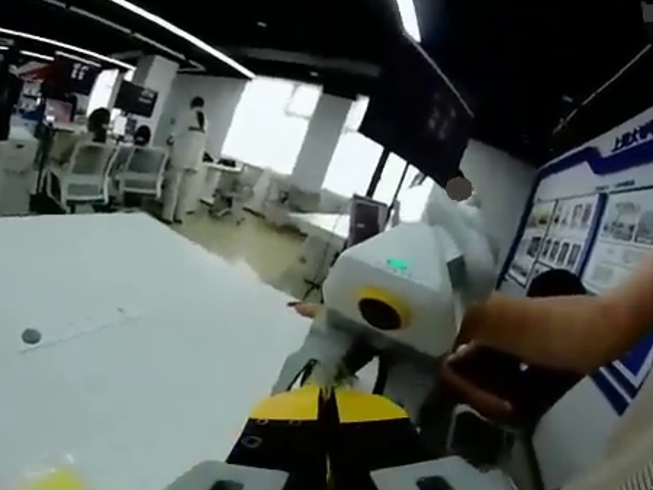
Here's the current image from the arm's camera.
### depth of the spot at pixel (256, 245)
3891mm

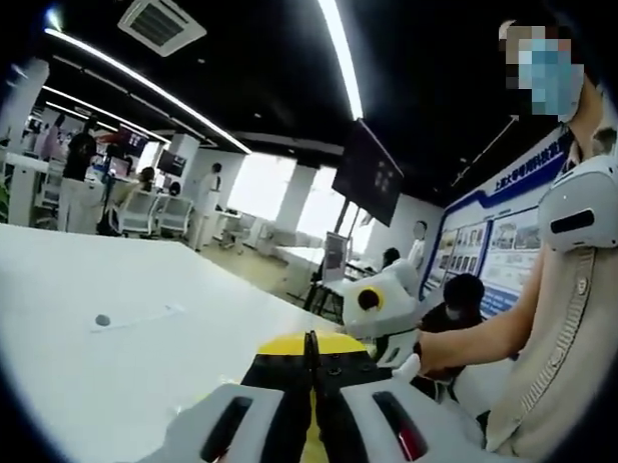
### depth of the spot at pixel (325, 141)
4114mm

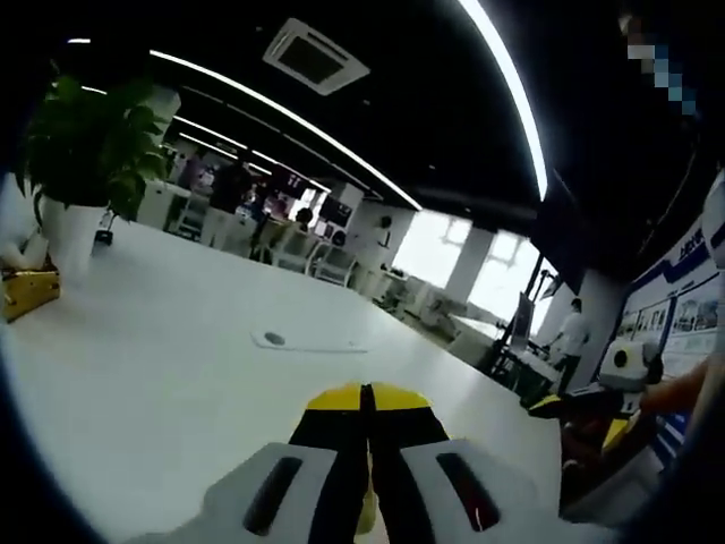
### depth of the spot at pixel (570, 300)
3234mm

